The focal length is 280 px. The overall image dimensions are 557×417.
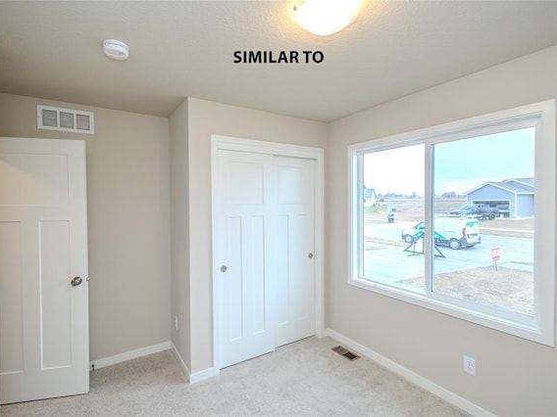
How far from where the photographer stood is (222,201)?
2.63 metres

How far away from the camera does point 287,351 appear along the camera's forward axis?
292 centimetres

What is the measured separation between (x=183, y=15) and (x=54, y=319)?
2.44 m

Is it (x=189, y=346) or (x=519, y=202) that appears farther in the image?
(x=189, y=346)

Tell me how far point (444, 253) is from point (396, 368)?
3.75 ft

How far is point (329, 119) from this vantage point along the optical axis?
3162 mm

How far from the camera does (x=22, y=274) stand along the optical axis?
2166 millimetres

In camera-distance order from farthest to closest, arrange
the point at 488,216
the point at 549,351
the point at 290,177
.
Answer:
the point at 290,177 → the point at 488,216 → the point at 549,351

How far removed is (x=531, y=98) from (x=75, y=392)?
392 cm

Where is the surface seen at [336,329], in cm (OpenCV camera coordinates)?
(67, 138, 320)

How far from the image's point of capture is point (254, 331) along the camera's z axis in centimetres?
283

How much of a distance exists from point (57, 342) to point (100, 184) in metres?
1.39

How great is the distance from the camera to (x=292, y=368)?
262cm

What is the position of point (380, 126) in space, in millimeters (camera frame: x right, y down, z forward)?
(984, -786, 2695)

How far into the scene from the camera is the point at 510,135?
193 centimetres

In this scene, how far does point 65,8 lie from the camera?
1.33 meters

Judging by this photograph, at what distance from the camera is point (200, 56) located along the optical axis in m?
1.77

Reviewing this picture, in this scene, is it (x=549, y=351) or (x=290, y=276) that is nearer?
(x=549, y=351)

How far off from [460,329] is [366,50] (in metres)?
2.10

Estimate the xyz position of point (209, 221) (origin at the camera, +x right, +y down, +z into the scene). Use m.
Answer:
(-0.63, 0.12, 2.54)

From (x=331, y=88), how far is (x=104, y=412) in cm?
304

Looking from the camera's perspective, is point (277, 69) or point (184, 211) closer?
point (277, 69)

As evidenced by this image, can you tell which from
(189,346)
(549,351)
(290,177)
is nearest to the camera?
(549,351)
